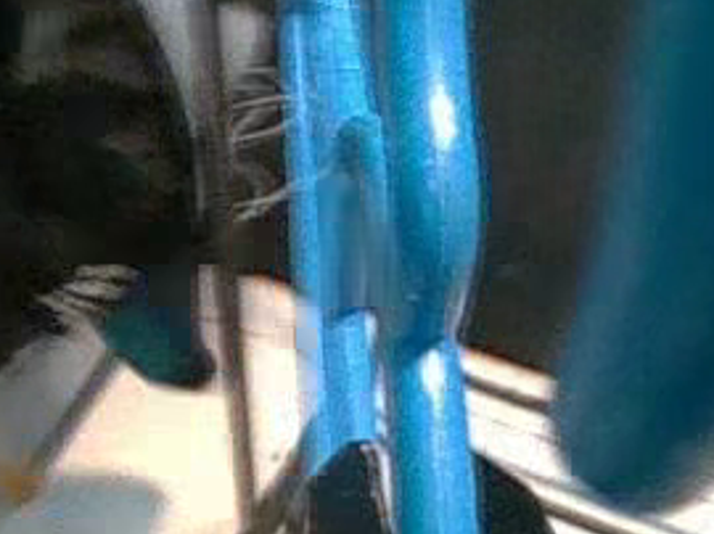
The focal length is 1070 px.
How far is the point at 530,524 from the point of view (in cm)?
8.4

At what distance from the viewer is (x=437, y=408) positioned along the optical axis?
7.3 cm

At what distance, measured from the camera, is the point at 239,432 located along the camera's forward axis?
0.767m

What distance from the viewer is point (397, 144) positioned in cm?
7.3
